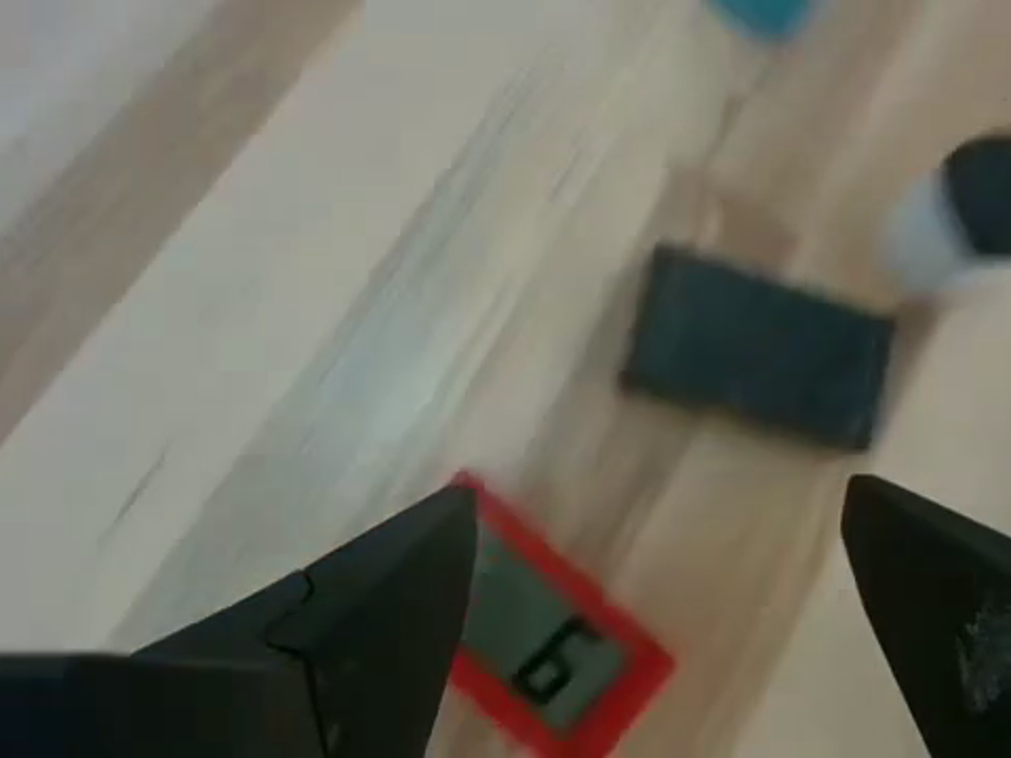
The black block near (759, 369): how wide?
A: 3.5 centimeters B: 1.7 centimeters

A

In this picture, how far from the camera is the black block near (759, 369)?
A: 15.8 centimeters B: 30.2 centimeters

A

Measure the black block near (759, 369) to the small red-framed clock near (552, 647), straight line.
A: 7.9 centimeters B: 13.0 centimeters C: 4.8 centimeters

A

